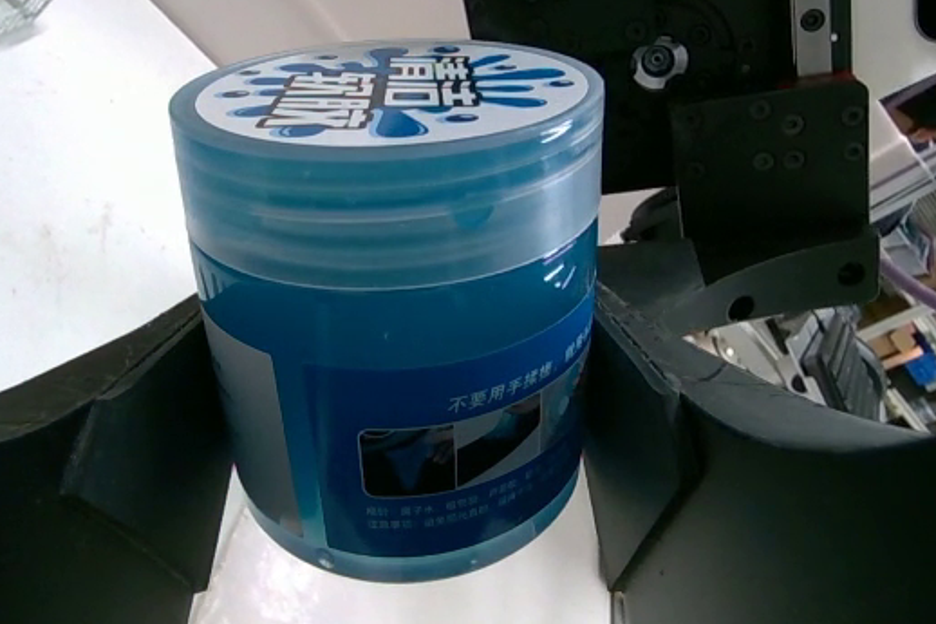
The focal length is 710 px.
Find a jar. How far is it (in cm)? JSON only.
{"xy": [393, 310], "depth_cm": 8.7}
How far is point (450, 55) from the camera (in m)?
0.126
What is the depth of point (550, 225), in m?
0.093
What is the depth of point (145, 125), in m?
0.694
